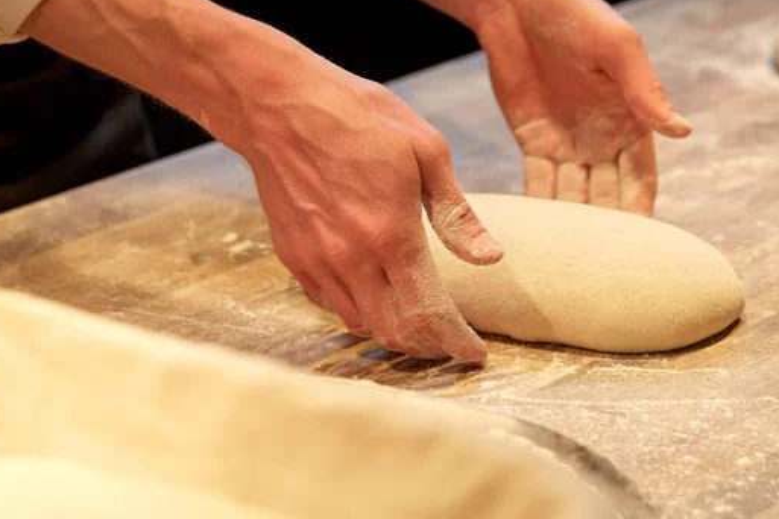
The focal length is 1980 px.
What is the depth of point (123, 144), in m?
1.60
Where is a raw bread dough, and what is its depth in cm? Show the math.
Pixel: (589, 276)
Endpoints: (435, 255), (741, 298)
Span in the image = sqrt((741 - 435)**2 + (298 - 255)**2) = 309 px
Physical span ~ 18.5 cm
Distance from the camera = focal length * physical span / span in the image = 1980 * 18.5 / 309 = 118.5 cm
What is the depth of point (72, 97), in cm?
153.9
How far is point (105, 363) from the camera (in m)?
0.97
